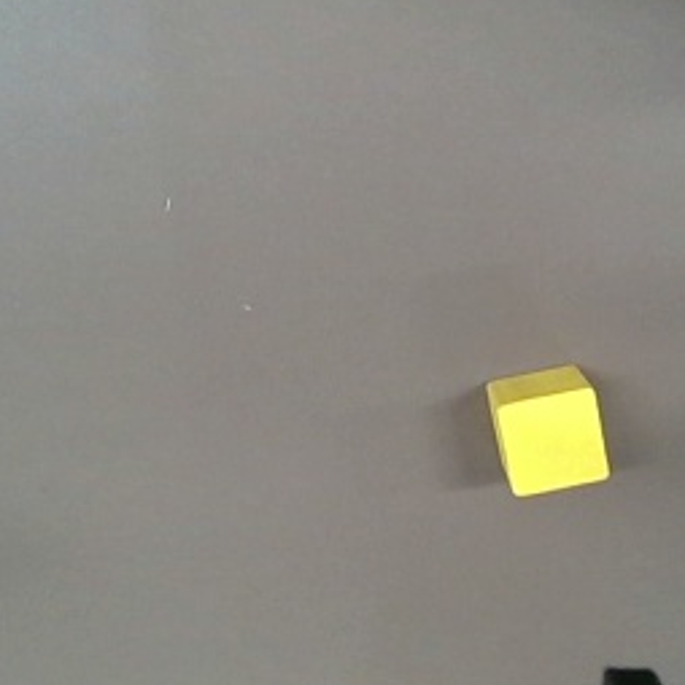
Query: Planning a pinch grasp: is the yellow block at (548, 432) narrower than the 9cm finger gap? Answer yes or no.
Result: yes
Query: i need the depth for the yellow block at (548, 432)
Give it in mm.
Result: 523mm
